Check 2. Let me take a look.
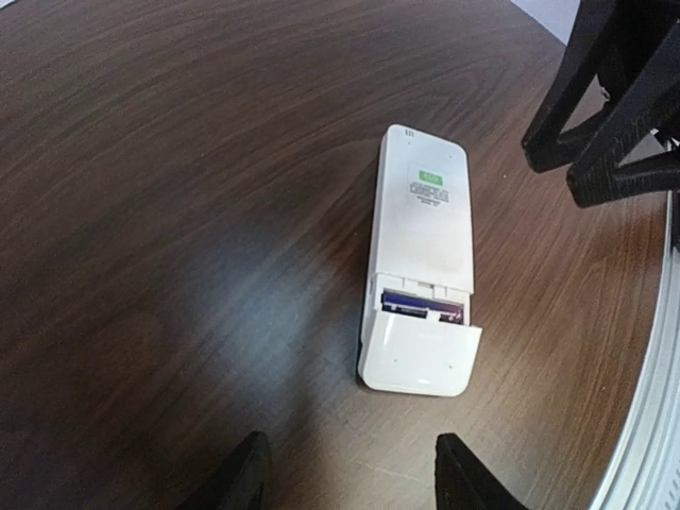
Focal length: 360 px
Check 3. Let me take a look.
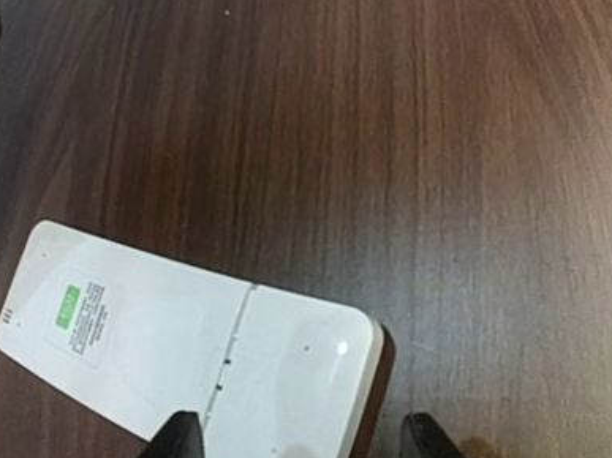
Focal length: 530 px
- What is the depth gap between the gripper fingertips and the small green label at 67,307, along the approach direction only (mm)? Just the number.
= 72
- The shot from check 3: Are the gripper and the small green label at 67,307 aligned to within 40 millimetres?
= No.
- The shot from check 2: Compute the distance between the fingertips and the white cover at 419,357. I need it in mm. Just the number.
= 69
